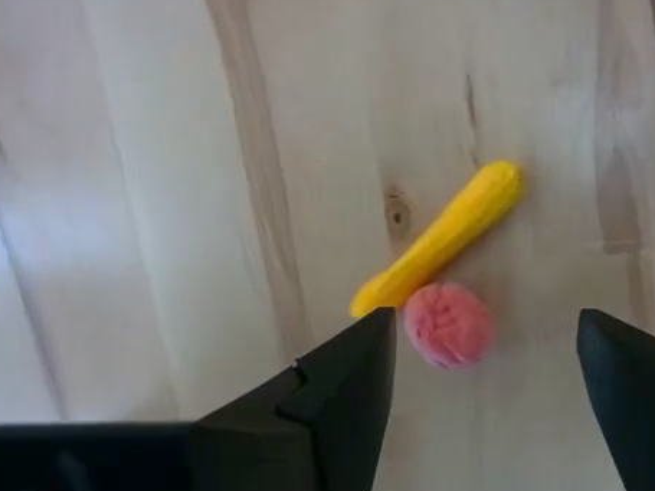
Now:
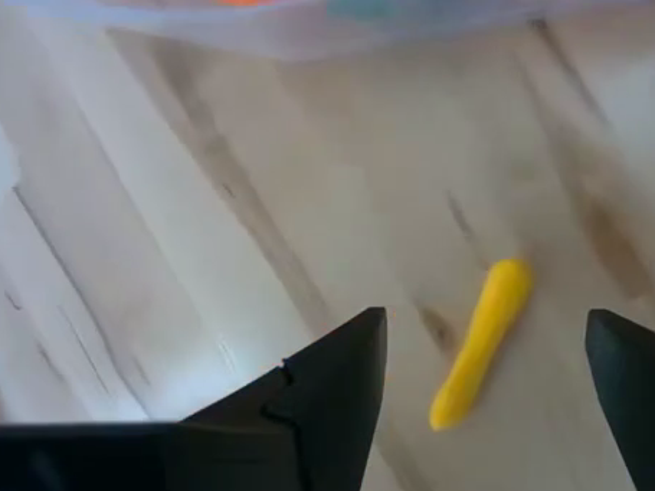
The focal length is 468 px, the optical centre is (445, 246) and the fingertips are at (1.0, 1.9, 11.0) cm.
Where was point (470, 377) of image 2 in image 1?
[411, 278]
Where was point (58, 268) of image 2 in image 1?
out of view
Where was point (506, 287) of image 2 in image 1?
[488, 195]
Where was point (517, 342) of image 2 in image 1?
[480, 250]
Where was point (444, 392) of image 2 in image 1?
[377, 283]
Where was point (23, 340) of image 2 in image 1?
out of view
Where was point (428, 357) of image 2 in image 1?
[375, 243]
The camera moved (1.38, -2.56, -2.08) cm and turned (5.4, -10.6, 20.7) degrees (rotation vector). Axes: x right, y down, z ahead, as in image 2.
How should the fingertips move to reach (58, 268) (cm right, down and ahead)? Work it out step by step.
In image 1: out of view, so can't triangulate
Estimated depth: about 21.5 cm
Right of the camera: about -18.1 cm
Down from the camera: about 1.0 cm
Offset = (right, down, depth) - fingertips = (-18.1, 1.0, 21.5) - (1.0, 1.9, 11.0) = (-19.1, -0.9, 10.5) cm
Between the fingers? no
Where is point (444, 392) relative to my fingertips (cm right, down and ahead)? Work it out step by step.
In image 1: (377, 283)
Lens distortion: small
Corrected for the turn = (377, 283) rotated by (-5.4, 10.6, -20.7) degrees = (487, 333)
Parallax in y = 333 - 392 = -59 px
Pixels from centre = 333 - 246 = 87 px
Depth = (focal length * move down - pixels from centre * move ahead) / parallax = (468 * (-2.56) - 87 * (-2.08)) / (-59) = (-1198.08 - (-180.96)) / (-59) = -1017.12 / (-59) = 17.2 cm
Right of the camera = (x - centre x) * depth / focal length = (444 - 445) * 17.2 / 468 = 0.0 cm
Down from the camera = (y - centre y) * depth / focal length = (392 - 246) * 17.2 / 468 = 5.4 cm
Offset = (right, down, depth) - fingertips = (0.0, 5.4, 17.2) - (1.0, 1.9, 11.0) = (-1.0, 3.5, 6.2) cm
Between the fingers? no
